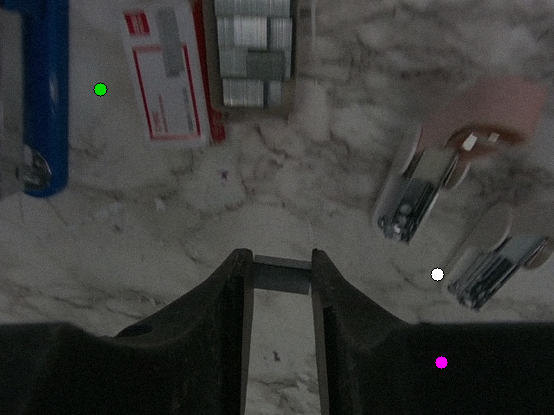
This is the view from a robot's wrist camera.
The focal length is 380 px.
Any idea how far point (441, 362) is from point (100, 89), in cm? 21.8 centimetres
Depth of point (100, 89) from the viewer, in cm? 20.4 centimetres
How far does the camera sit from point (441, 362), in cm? 3.1 centimetres
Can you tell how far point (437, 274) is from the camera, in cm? 21.2 centimetres
